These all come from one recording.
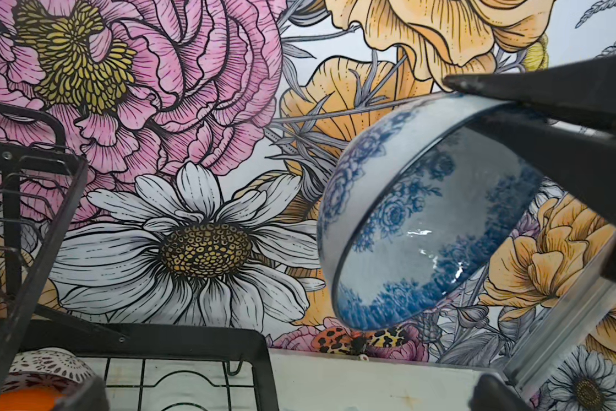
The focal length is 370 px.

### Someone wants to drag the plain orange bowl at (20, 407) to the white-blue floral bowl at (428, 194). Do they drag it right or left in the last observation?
Right.

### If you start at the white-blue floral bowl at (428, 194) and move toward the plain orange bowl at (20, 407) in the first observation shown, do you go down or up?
Down.

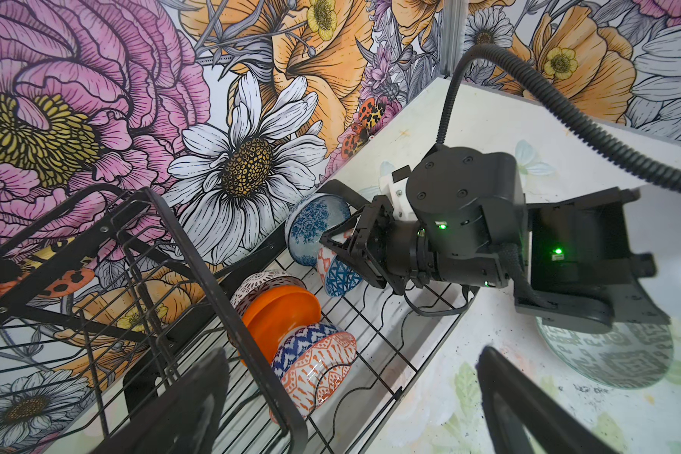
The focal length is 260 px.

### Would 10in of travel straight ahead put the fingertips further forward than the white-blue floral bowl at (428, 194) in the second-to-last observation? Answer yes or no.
Yes.

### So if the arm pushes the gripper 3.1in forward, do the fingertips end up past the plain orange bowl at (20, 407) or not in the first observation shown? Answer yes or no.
No.

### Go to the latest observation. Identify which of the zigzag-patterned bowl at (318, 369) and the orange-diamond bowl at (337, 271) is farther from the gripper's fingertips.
The orange-diamond bowl.

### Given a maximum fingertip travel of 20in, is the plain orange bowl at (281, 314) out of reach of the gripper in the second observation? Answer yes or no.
No.

